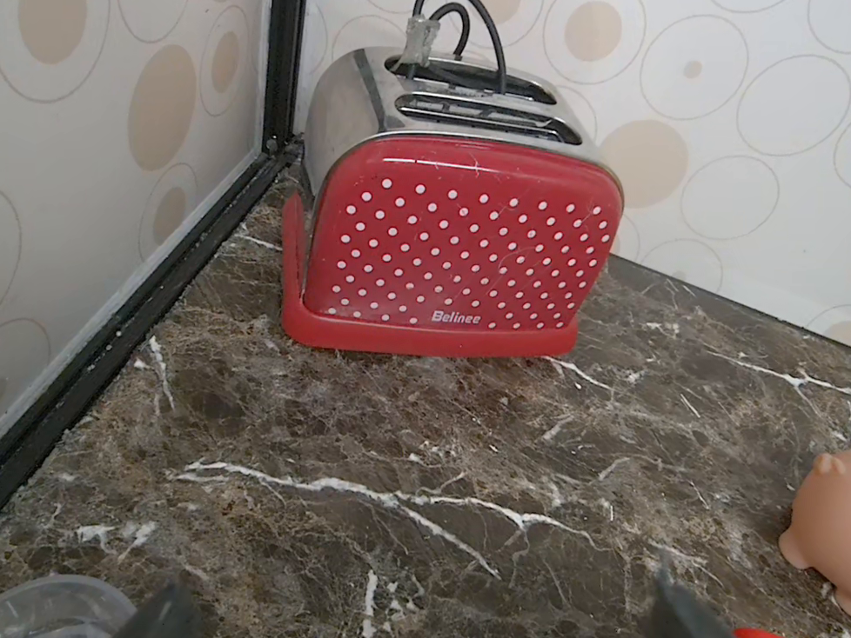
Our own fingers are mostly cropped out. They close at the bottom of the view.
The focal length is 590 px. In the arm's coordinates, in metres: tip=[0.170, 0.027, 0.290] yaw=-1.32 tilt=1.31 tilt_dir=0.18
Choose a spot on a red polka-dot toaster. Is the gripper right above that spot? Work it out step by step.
Red polka-dot toaster: at (458, 238)
Going straight down, the gripper lands: below the image
Error right in the image ≈ 0.071 m
Error up in the image ≈ 0.312 m
Image right, in the arm's axes = (cos(yaw), sin(yaw)) = (cos(-1.32), sin(-1.32)) = (0.248, -0.969)
Image up, in the arm's axes = (-sin(yaw), cos(yaw)) = (0.969, 0.248)
Move = error right × image right + error up × image up = 0.071 × (0.248, -0.969) + 0.312 × (0.969, 0.248) = (0.320, 0.009) m
Target = tip + move = (0.170, 0.027) + (0.320, 0.009) = (0.490, 0.036) m
Length of the move = √(0.320² + 0.009²) = 0.320 m
Lined up (within 0.02 m)? 0.320 ≥ 0.02, so no
